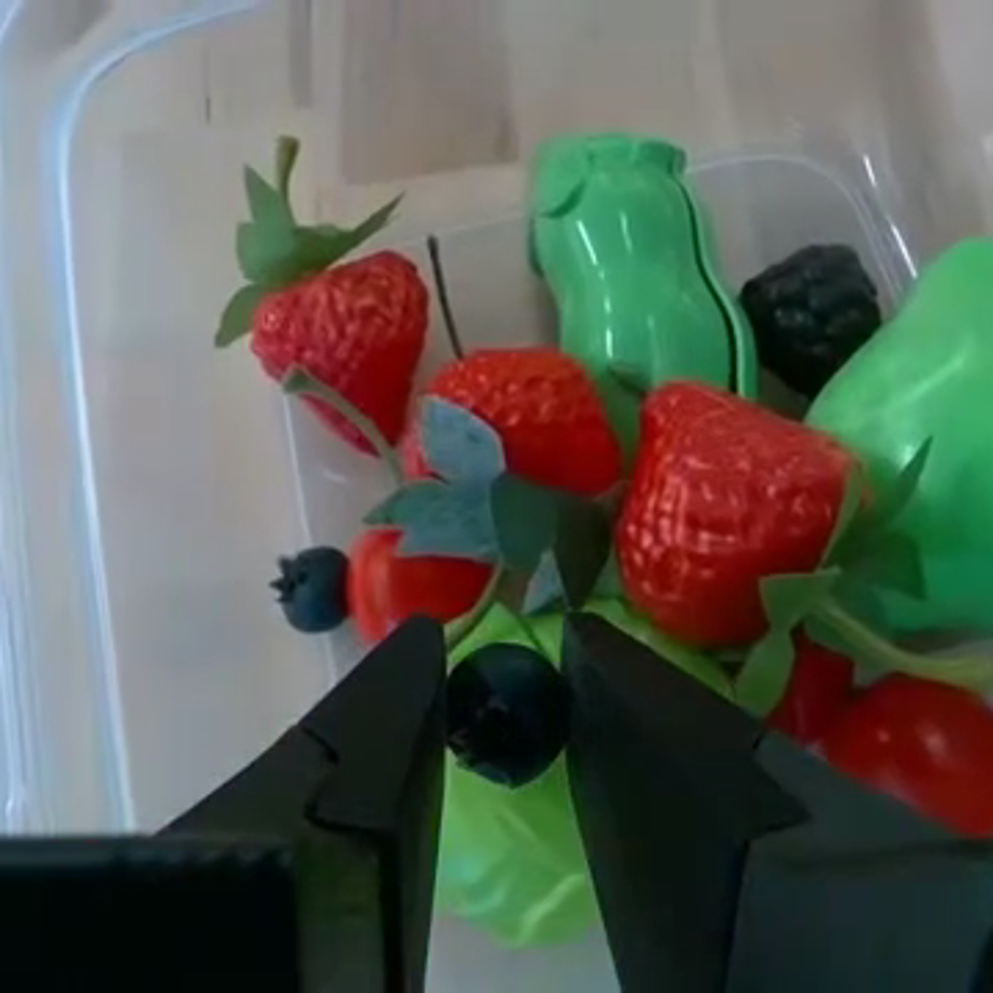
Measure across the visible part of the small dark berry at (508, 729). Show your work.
Physical size ~ 1.5 cm
Edges: (508, 644), (508, 787)
Size in pixels = 787 - 644 = 143 px
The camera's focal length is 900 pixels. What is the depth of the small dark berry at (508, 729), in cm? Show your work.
Distance from the camera = focal length * physical size / size in pixels = 900 * 1.5 / 143 = 9.4 cm
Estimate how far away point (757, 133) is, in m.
0.180
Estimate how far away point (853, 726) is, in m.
0.121
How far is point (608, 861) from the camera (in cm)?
8.4
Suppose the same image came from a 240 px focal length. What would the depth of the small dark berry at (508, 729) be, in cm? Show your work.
Distance from the camera = focal length * physical size / size in pixels = 240 * 1.5 / 143 = 2.5 cm
